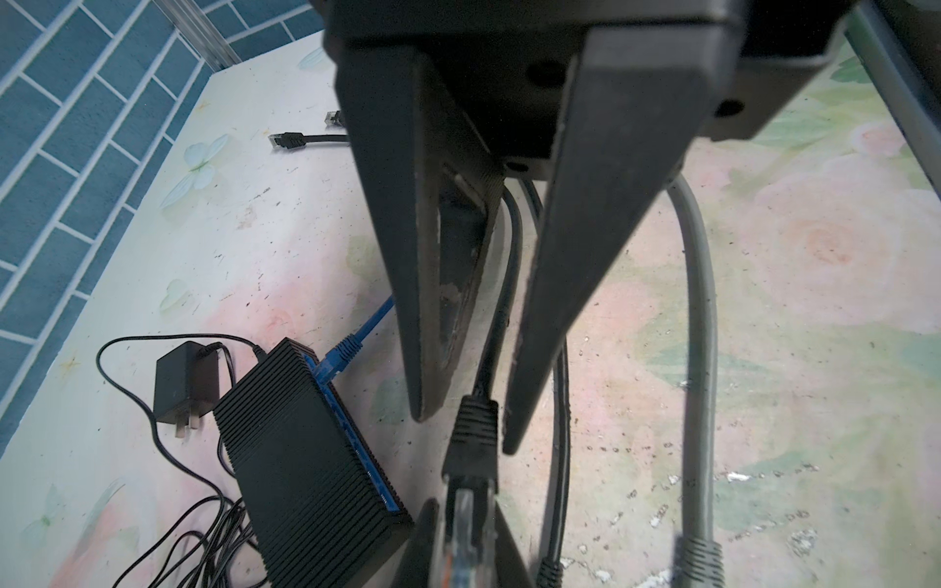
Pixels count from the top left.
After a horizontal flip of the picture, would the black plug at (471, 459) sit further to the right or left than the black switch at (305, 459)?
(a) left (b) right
a
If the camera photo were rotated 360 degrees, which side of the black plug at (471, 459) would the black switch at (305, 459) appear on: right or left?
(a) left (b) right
a
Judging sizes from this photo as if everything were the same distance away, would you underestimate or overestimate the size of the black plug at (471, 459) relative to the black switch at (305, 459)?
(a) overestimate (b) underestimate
a
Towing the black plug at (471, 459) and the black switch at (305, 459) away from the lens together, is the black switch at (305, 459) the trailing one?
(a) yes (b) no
b
